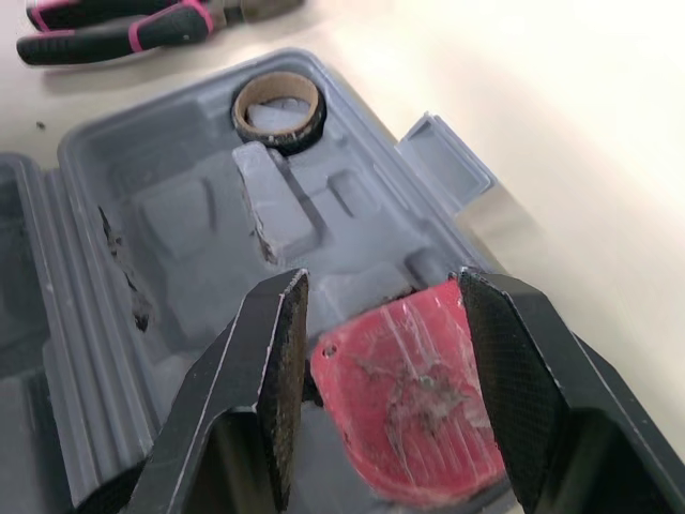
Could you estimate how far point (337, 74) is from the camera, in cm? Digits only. 21.7
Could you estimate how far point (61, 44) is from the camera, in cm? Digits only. 21.8
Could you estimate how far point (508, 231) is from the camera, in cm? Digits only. 16.5
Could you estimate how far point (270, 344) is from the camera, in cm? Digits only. 6.5
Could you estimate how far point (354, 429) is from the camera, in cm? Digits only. 11.6
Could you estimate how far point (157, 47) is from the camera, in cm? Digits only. 22.9
